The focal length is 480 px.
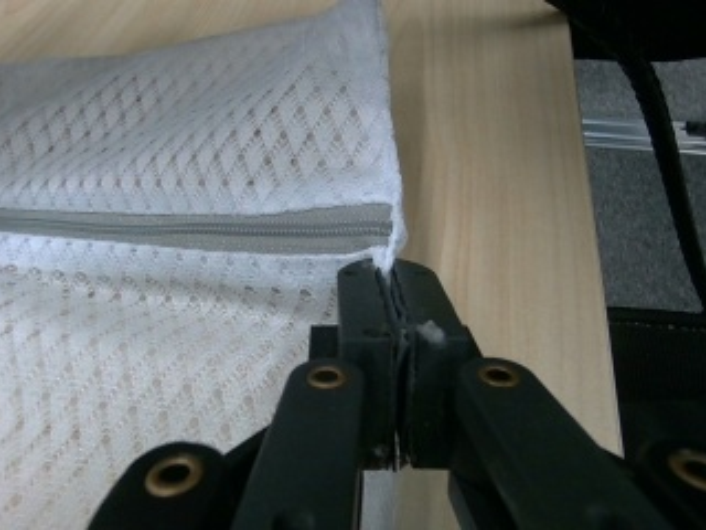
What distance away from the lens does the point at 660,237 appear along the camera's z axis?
0.909 metres

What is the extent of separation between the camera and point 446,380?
0.075 metres

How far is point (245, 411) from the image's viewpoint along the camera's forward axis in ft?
0.315

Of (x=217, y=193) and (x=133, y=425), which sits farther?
(x=217, y=193)

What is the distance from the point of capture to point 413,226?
0.143 m

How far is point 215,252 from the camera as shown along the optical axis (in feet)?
0.392

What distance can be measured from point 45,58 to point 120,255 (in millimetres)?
131

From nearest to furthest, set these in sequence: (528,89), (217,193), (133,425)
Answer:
(133,425)
(217,193)
(528,89)

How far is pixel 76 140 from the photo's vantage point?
0.527 feet

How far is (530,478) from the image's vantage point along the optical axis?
5.0cm

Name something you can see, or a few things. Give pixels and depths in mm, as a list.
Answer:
- zipper (151,226): 131 mm

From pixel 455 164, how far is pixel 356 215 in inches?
1.98

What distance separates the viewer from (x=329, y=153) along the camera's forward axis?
0.456 feet

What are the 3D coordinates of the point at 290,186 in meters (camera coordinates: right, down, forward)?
(-0.018, -0.022, 0.134)

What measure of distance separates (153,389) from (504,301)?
0.090m

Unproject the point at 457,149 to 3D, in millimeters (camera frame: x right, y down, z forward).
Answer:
(36, -40, 164)

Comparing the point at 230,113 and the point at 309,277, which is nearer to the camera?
the point at 309,277

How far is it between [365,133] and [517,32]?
0.111m
